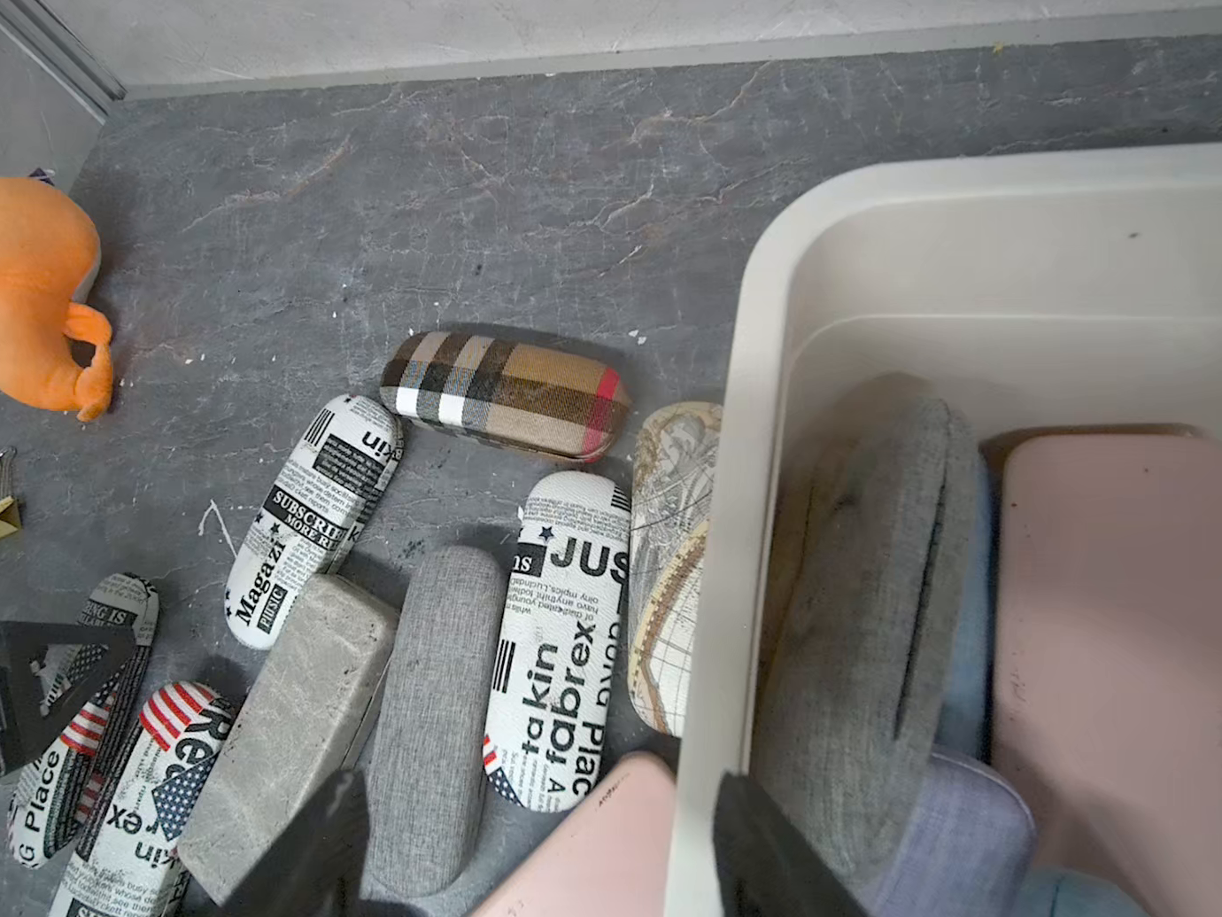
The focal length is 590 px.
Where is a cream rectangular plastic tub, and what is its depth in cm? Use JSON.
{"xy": [1194, 283], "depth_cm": 17.3}
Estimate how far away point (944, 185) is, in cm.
16.8
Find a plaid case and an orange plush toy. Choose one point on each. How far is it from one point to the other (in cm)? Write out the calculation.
Plaid case: at (522, 398), depth ≈ 34.5 cm
Orange plush toy: at (14, 246), depth ≈ 48.6 cm
Offset across the image ≈ 43.9 cm
Depth offset = 48.6 - 34.5 = 14.1 cm
Total distance = √(offset across the image² + depth offset²) = √(43.9² + 14.1²) = 46.1 cm
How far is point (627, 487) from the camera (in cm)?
34.8
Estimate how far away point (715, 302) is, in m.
0.370
